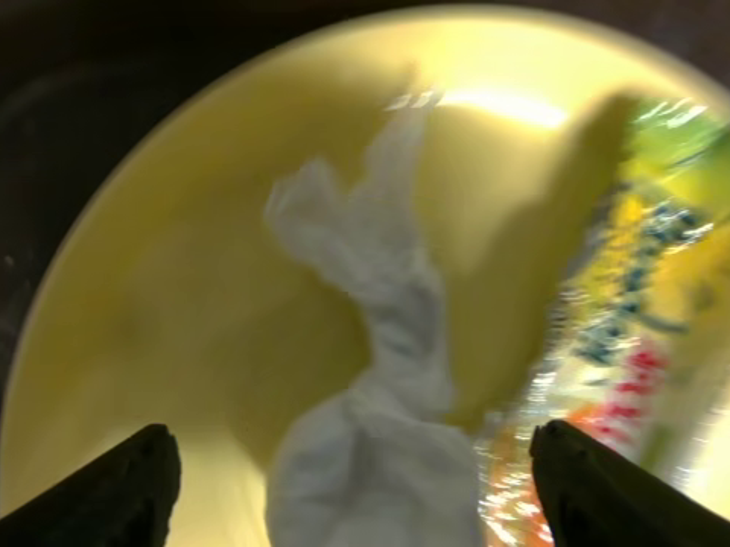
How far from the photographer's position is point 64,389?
95 mm

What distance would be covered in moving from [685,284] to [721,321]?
0.033ft

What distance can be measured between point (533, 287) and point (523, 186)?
25 mm

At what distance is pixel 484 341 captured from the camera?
0.410 ft

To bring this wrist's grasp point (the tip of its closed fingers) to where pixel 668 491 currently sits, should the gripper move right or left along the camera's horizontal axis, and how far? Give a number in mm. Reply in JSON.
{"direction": "right", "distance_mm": 44}

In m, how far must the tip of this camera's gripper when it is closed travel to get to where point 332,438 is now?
0.004

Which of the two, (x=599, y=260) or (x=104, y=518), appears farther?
(x=599, y=260)

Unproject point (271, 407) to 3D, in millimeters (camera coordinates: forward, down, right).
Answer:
(116, 32, -22)

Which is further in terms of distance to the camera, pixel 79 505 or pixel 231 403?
pixel 231 403

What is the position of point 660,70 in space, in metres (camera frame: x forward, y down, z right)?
(0.104, -0.043, 0.062)

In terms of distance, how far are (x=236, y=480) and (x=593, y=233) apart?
0.102m

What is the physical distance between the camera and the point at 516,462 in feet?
0.391

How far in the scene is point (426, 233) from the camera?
118mm

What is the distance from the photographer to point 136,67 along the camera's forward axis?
0.361ft

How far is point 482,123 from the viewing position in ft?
0.360

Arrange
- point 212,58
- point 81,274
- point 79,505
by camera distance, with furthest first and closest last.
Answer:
point 212,58 → point 81,274 → point 79,505

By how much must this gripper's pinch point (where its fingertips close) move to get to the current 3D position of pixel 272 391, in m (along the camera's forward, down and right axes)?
(0.021, -0.006, -0.018)

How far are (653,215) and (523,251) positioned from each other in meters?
0.028

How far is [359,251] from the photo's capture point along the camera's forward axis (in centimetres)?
10.9

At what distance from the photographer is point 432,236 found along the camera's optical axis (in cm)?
11.9

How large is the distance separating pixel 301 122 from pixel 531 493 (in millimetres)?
101

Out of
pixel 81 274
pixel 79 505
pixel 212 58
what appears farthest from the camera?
pixel 212 58

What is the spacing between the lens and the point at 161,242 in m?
0.102

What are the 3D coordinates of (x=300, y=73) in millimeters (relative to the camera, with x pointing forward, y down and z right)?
(97, -39, -13)

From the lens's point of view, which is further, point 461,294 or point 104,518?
point 461,294

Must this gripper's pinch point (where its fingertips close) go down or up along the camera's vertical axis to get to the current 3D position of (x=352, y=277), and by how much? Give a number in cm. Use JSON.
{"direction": "up", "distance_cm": 3.3}

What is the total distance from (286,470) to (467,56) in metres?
0.092
